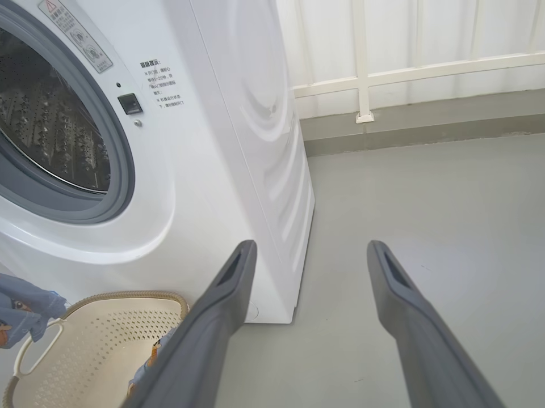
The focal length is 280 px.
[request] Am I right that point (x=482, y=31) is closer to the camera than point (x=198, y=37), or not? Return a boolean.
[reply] false
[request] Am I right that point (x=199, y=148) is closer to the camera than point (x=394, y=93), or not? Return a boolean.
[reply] true
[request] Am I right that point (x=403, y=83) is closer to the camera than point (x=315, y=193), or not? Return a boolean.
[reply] false
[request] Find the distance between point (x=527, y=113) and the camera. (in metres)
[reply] The depth of point (x=527, y=113) is 0.85 metres.
